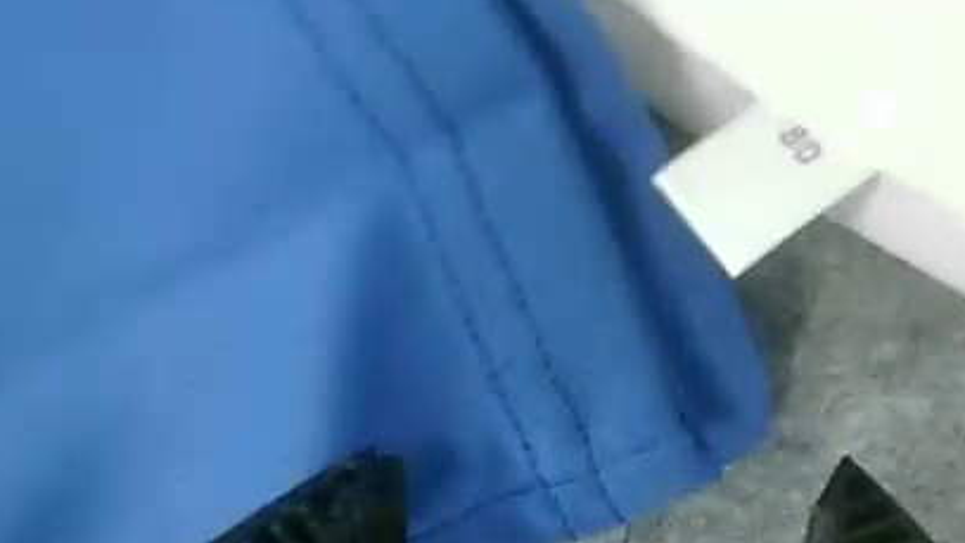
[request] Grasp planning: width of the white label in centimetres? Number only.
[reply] 1.8
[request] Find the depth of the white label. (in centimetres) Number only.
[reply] 12.3
